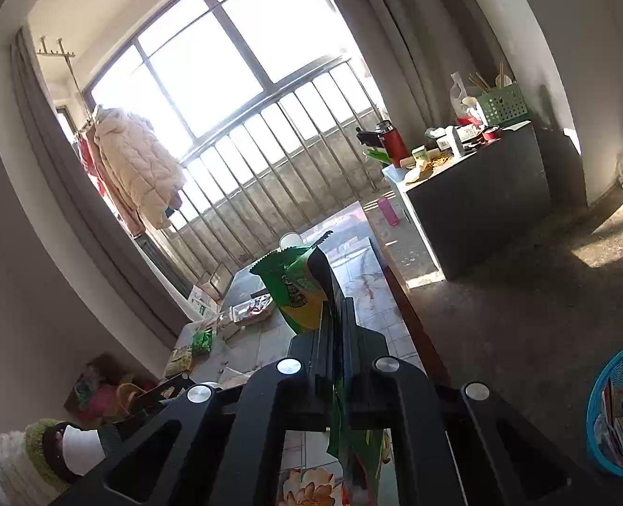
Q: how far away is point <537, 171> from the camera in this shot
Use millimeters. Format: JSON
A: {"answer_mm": 790}
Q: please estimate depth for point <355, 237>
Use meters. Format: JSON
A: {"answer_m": 0.724}
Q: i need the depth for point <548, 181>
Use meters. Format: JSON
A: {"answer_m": 0.915}
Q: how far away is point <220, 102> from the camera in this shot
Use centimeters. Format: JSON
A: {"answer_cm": 201.9}
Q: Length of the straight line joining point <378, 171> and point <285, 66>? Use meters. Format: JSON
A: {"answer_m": 1.113}
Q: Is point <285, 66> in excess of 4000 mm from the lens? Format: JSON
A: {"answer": false}
